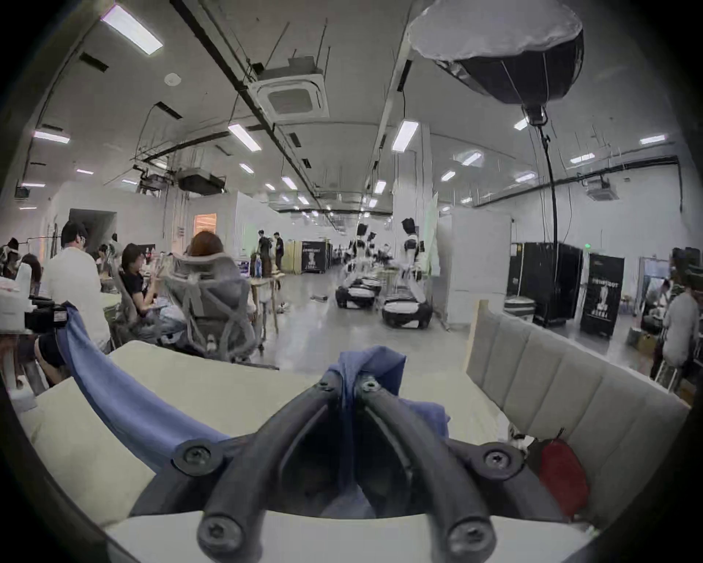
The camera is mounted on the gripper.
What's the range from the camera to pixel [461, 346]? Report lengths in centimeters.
217 centimeters.
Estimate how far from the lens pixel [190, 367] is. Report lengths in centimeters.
76 centimeters.
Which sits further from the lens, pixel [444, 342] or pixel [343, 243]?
Pixel [343, 243].
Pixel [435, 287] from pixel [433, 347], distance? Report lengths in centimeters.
144 centimeters.
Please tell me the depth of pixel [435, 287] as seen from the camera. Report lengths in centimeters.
336 centimeters.
